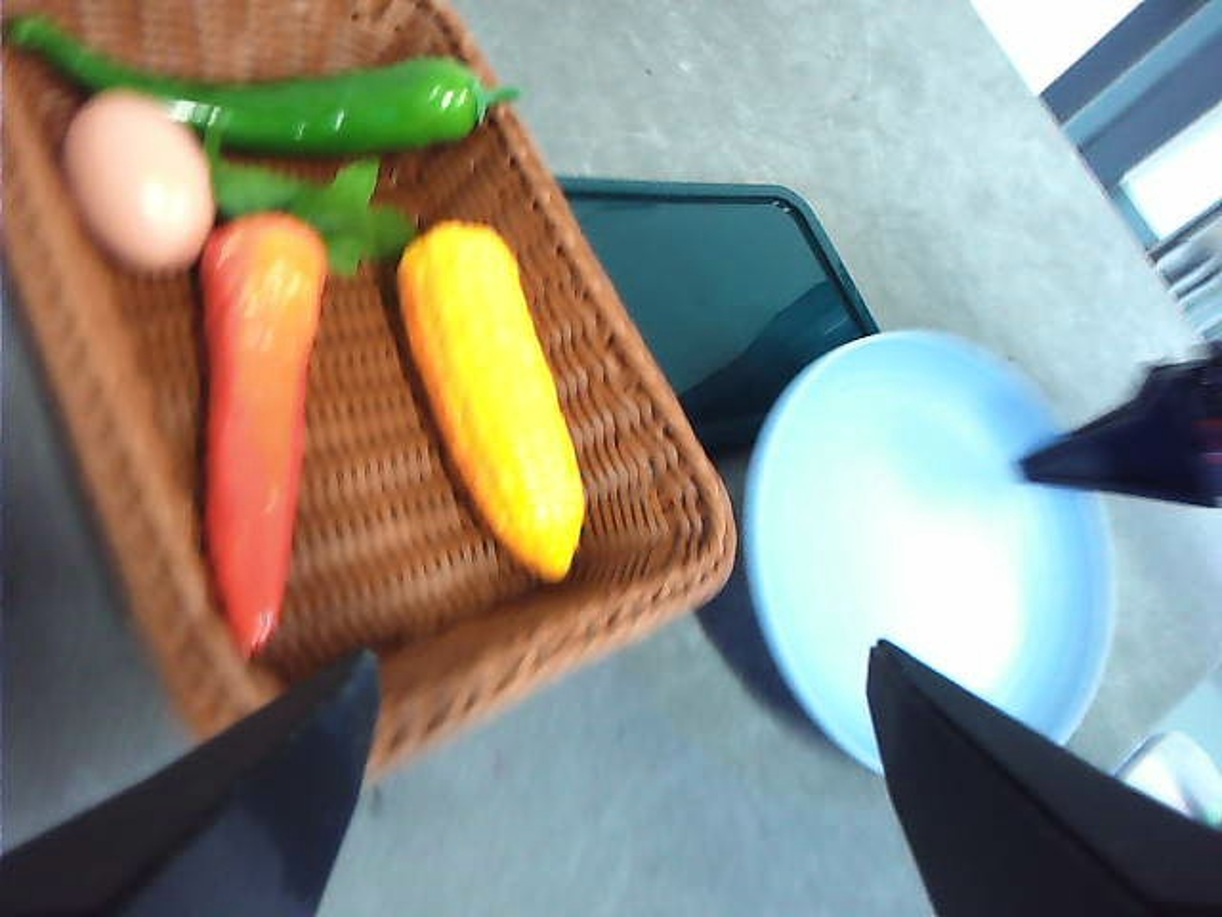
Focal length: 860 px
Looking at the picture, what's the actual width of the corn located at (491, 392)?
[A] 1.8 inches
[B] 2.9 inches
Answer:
A
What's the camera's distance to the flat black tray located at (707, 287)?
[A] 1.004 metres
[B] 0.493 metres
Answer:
B
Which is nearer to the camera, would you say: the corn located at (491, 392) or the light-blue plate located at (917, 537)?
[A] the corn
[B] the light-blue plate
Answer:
A
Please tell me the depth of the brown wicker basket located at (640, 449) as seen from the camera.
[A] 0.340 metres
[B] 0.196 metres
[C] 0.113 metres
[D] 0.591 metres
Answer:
A
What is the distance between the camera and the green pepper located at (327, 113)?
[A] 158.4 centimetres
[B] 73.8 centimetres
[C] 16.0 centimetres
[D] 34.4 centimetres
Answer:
D
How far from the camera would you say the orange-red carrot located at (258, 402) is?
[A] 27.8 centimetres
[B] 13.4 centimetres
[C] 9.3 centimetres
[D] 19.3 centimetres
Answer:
A
